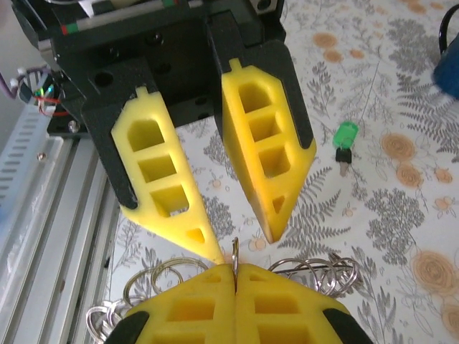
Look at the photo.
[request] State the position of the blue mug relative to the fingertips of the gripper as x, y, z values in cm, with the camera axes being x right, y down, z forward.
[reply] (28.6, -16.9, 27.5)
